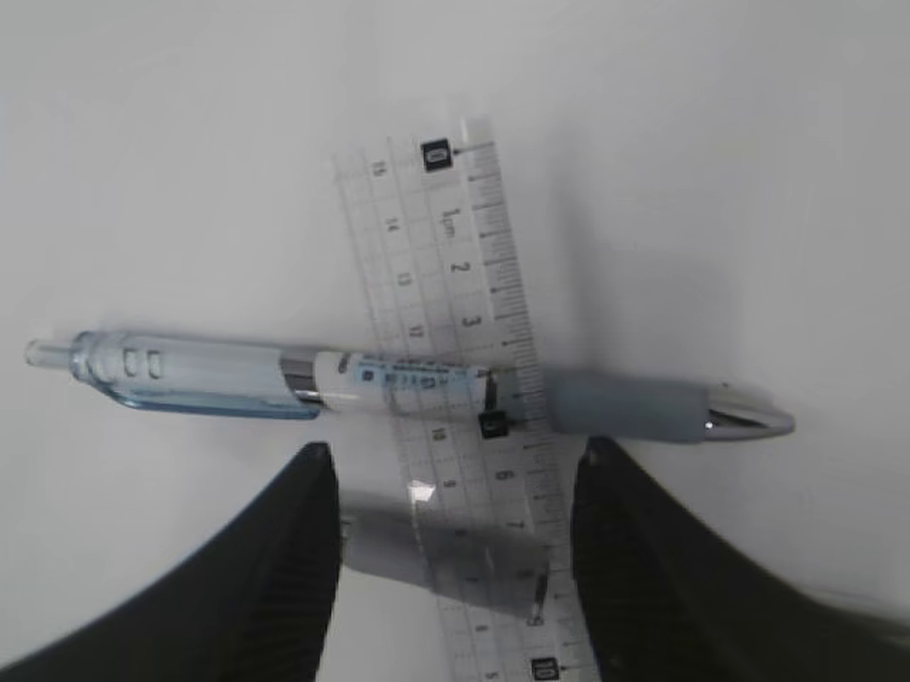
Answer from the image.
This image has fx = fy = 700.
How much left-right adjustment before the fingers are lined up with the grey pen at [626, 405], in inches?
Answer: right: 1.3 in
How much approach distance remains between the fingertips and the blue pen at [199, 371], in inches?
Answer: approx. 0.9 in
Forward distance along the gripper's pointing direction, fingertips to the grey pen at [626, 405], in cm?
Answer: approx. 0.9 cm
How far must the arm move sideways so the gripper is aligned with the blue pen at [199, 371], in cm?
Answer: left: 4.9 cm
